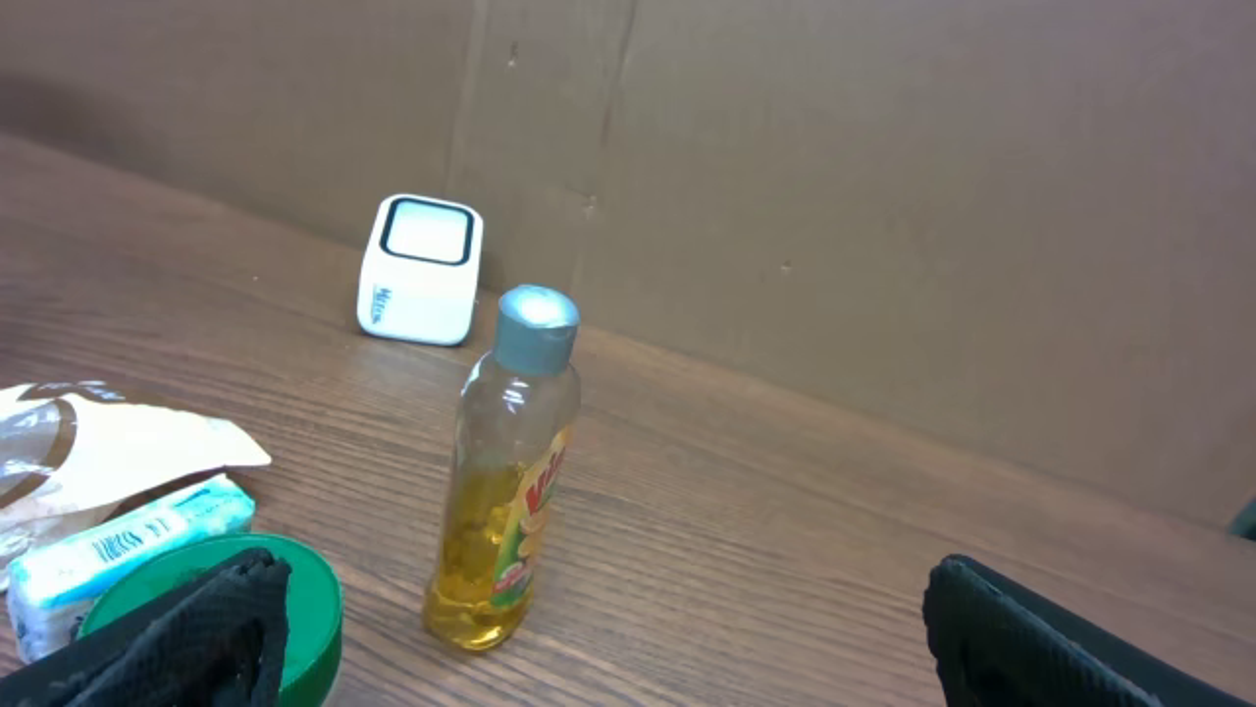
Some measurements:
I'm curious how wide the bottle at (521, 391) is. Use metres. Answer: 0.039 m.
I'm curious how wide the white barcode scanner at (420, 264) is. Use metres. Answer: 0.086 m.
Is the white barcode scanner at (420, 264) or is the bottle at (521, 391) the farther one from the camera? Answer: The white barcode scanner.
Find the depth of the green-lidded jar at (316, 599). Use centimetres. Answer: 19.4 cm.
